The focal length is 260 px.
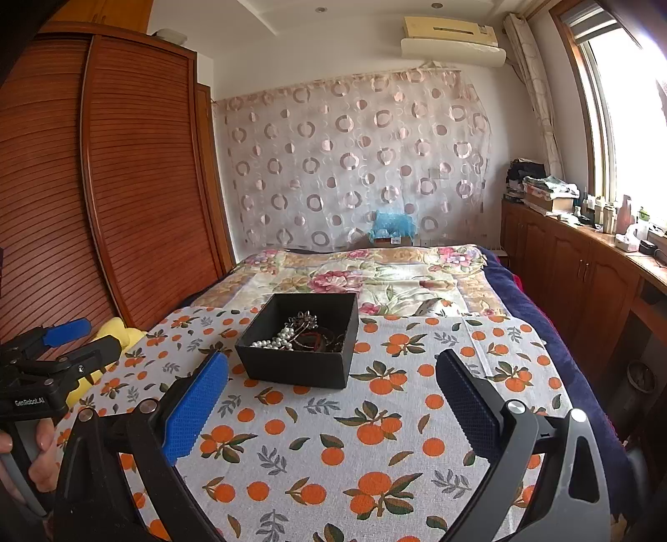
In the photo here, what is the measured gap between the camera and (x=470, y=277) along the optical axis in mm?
1082

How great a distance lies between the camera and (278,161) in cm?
200.8

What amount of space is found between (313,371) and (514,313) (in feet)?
2.790

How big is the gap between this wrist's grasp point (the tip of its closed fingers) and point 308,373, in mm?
159

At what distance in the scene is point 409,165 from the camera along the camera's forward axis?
185.2 cm

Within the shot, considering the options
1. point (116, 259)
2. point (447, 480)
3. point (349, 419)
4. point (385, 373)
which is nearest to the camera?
point (447, 480)

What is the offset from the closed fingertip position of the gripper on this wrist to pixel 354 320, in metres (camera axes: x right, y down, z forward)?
(0.027, 0.014, 0.199)

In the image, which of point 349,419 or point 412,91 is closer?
point 349,419

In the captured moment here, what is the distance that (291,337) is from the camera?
335mm

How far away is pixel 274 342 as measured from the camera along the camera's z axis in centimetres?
31.8

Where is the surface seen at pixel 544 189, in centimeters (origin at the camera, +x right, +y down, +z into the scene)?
(131.5, -56.9, 110.7)

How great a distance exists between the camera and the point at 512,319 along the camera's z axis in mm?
328

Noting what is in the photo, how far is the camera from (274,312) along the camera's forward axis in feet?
1.232

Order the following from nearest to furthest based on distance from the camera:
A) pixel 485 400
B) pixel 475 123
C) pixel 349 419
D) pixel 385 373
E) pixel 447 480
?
pixel 485 400
pixel 447 480
pixel 349 419
pixel 385 373
pixel 475 123

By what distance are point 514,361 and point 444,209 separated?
6.296ft

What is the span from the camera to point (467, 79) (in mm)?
1384

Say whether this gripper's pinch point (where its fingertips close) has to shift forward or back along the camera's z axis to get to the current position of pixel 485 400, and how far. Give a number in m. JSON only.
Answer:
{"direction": "back", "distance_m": 0.063}

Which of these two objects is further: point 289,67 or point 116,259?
point 289,67

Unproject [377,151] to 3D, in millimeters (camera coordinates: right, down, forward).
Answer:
(360, -1034, 1852)

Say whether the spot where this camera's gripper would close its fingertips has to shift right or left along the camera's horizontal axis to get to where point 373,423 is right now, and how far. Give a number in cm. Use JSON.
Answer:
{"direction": "right", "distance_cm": 4.0}

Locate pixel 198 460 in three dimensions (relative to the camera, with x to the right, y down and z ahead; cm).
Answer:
(-13.8, 18.4, 18.9)

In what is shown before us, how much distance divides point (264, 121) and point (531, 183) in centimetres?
215.4

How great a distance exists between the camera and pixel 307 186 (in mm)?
2066

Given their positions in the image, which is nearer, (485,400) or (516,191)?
(485,400)

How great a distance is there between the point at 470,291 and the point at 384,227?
119.7 centimetres

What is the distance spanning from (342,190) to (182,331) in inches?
73.20

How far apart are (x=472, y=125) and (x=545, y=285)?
1.343 m
